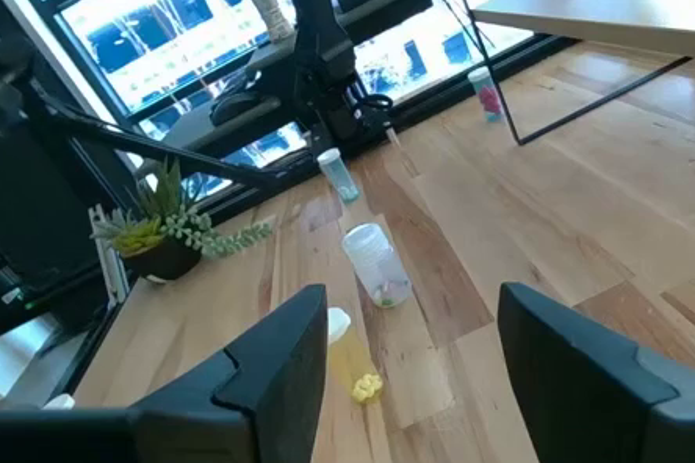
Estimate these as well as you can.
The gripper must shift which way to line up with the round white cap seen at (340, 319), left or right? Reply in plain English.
Left, I think.
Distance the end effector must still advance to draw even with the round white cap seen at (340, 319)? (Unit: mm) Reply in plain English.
163 mm ahead.
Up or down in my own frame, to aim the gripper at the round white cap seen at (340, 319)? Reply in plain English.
You'd move down.
